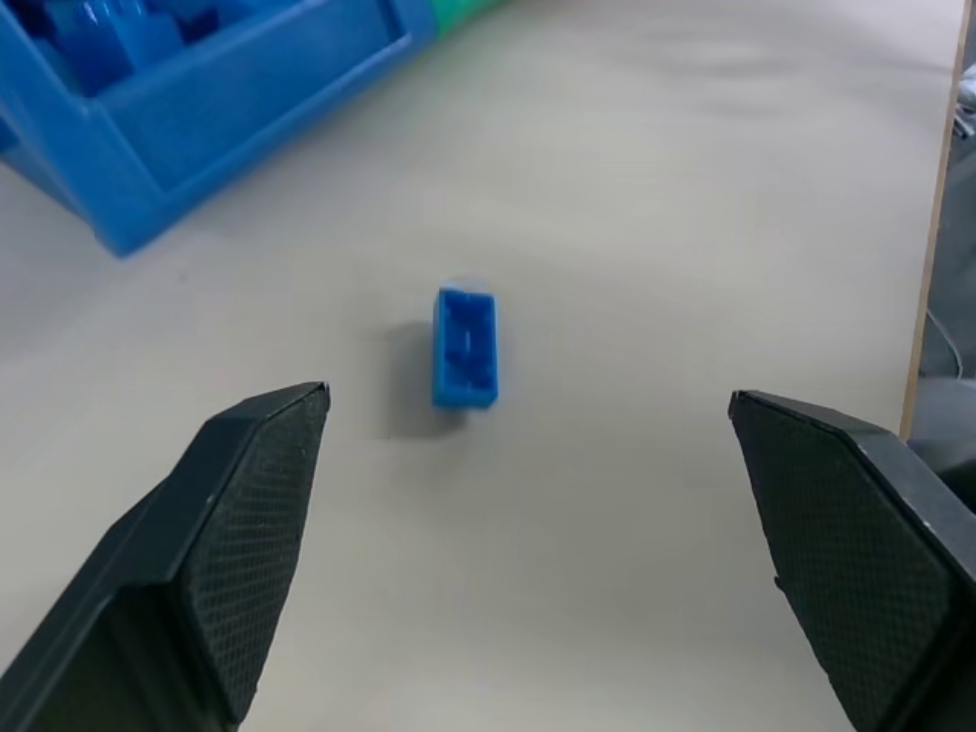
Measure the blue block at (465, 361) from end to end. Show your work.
True size ≈ 3.3 cm
Opposite edges: (465, 293), (465, 407)
Apparent size = 407 - 293 = 114 px
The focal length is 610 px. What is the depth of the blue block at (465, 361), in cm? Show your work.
Distance = focal length · true size / apparent size = 610 · 3.3 / 114 = 17.7 cm
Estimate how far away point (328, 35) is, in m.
0.158
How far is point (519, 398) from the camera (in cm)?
17.6
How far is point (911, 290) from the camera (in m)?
0.251
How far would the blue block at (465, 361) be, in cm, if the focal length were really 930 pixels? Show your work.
Distance = focal length · true size / apparent size = 930 · 3.3 / 114 = 26.9 cm
